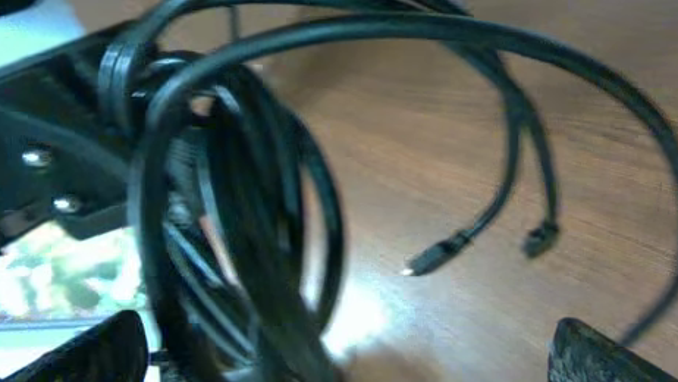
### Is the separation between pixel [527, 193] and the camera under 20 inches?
yes

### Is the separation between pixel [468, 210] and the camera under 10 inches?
no

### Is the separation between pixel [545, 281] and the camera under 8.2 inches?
no

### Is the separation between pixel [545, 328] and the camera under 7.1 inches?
no

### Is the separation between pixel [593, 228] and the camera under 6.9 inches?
no

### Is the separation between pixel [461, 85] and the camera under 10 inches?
no

